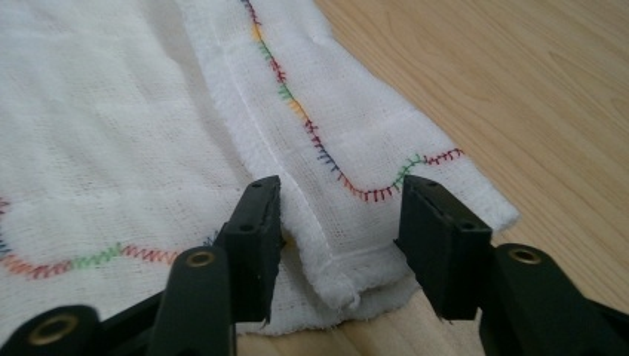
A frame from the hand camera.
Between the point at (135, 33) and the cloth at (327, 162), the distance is 0.115 m.
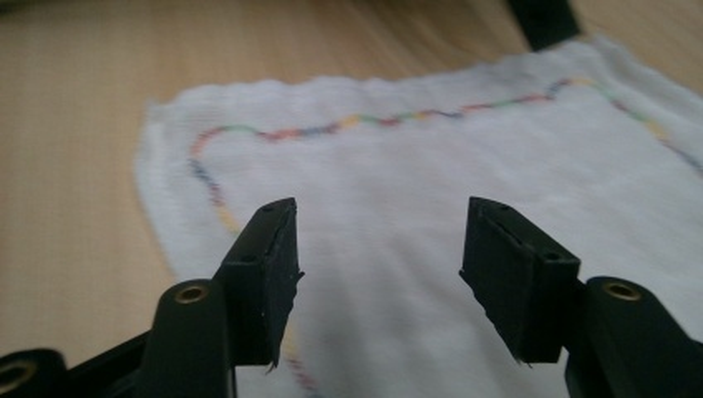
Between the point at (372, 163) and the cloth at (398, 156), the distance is 0.013 m.
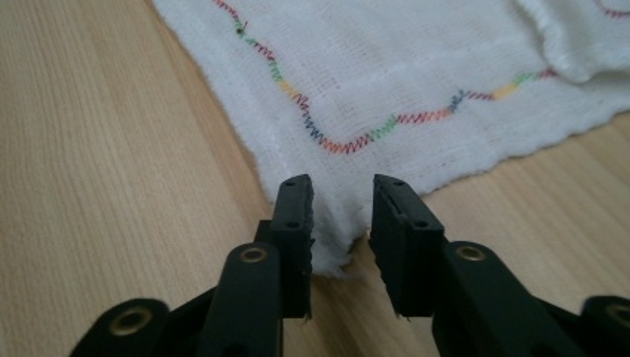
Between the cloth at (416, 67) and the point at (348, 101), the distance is 0.036 m.
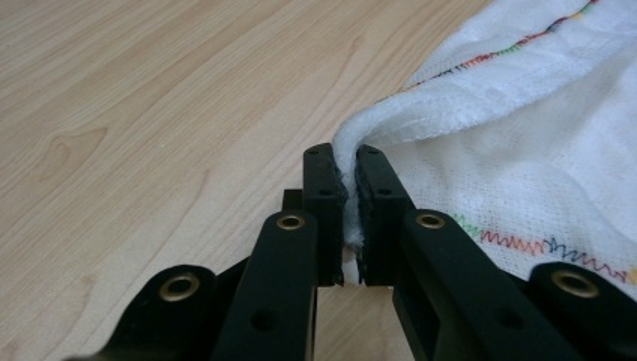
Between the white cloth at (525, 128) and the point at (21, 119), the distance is 0.251 m.
